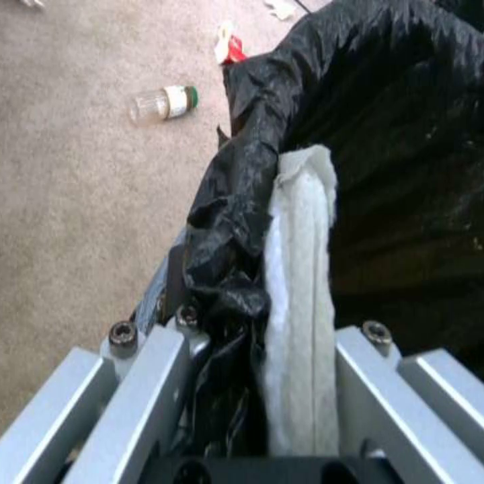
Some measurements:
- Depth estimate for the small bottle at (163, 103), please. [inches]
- I'd say 28.9 inches.
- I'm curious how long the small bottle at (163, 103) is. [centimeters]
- Around 16.5 centimeters, longest side.
